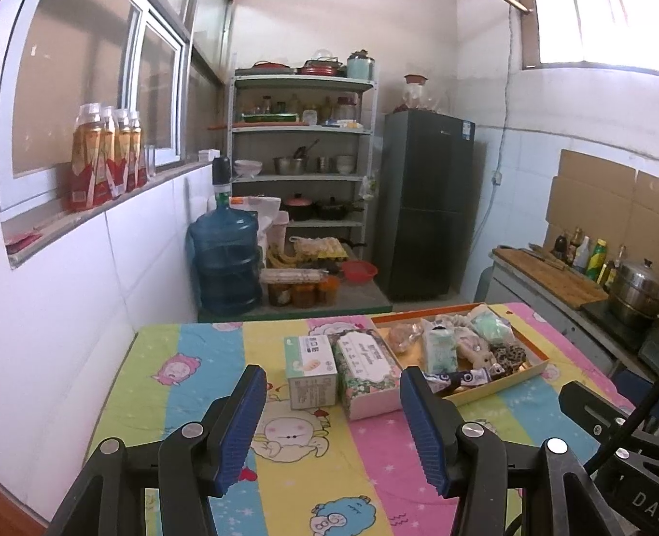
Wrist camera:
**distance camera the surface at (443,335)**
0.45 meters

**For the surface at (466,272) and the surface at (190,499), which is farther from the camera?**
the surface at (466,272)

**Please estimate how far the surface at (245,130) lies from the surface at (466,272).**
2.08 meters

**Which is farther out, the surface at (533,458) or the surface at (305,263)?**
the surface at (305,263)

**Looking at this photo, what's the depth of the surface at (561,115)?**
1.23 meters

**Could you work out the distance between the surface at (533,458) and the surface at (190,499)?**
0.09 meters

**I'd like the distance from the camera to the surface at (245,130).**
1.79 meters

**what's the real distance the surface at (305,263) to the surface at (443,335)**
1.18 meters

